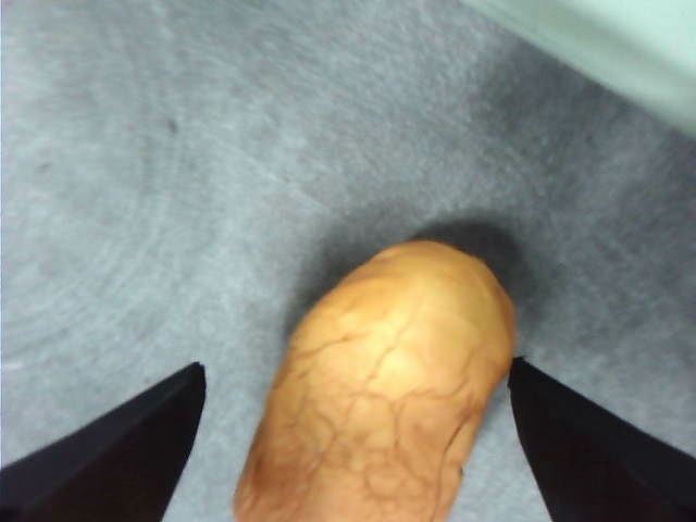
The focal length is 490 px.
Euclidean distance the orange-brown potato near (381, 381) to the spot at (434, 273): 2.6cm.
farther-by the spot at (571, 245) vs the spot at (434, 273): 2.8cm.
closer to camera (the spot at (53, 482) vs the orange-brown potato near (381, 381)): The spot at (53, 482).
